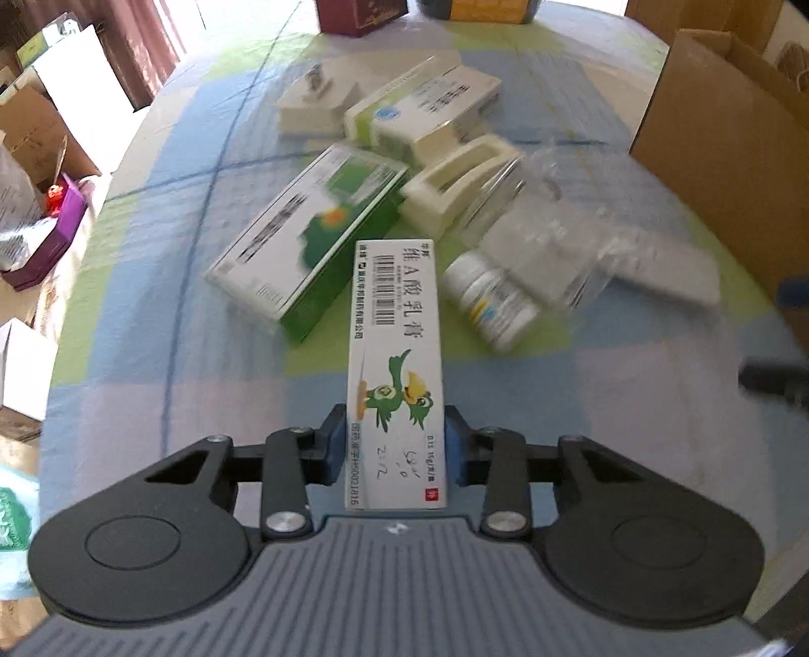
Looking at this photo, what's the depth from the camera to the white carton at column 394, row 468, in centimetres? 12.9 cm
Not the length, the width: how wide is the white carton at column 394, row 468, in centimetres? 3.5 cm
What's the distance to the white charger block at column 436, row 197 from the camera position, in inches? 7.8 in
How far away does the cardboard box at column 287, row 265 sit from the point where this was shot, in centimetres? 17.7 cm
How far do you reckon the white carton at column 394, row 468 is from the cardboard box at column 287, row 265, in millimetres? 107 mm
